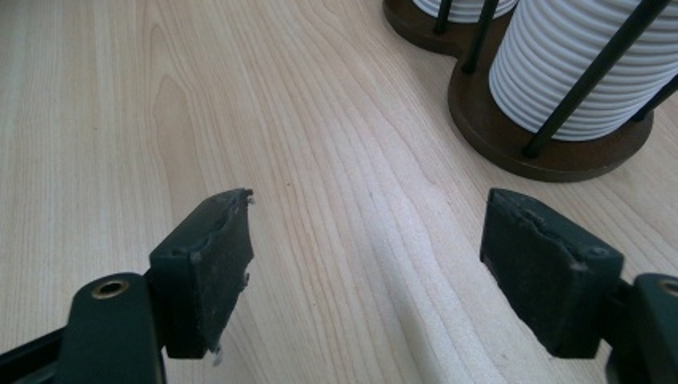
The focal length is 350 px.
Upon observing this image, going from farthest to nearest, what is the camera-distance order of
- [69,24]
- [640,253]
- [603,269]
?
1. [69,24]
2. [640,253]
3. [603,269]

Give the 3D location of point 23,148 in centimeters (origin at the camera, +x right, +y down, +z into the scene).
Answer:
(-19.9, -2.8, 21.8)

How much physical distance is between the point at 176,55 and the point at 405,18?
0.162 metres

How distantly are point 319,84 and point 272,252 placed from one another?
11.4 cm

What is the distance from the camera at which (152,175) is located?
7.94 inches

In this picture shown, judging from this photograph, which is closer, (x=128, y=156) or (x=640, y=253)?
(x=640, y=253)

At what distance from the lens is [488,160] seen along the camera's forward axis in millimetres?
191

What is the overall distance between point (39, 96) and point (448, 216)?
0.280 m

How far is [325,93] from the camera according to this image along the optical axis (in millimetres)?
221

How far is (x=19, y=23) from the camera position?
0.275 metres

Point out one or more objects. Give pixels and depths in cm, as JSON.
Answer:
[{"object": "holder", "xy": [542, 151], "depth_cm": 17.8}]

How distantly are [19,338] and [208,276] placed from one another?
16.4 cm

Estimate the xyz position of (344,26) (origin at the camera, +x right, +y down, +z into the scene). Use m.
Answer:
(0.005, -0.119, 0.248)

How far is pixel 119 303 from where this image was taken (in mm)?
61

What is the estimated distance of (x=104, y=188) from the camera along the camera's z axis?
20.0 centimetres

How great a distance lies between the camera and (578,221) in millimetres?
172

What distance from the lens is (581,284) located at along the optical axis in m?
0.065
